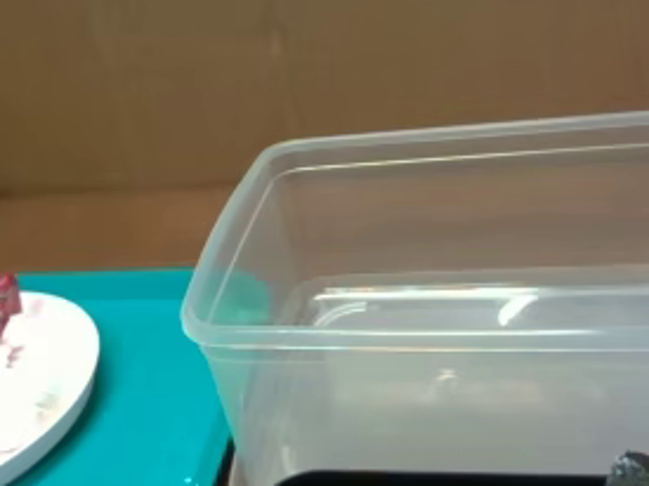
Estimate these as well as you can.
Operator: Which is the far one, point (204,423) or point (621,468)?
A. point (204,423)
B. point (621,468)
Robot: A
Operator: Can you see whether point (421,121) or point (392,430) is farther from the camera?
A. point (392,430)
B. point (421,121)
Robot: B
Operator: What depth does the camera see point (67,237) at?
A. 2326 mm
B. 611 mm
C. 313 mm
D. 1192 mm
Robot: B
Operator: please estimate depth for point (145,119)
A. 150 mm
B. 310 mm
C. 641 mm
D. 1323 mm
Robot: C
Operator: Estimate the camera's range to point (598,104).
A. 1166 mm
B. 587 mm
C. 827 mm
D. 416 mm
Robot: B
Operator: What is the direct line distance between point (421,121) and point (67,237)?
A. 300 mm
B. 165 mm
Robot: A
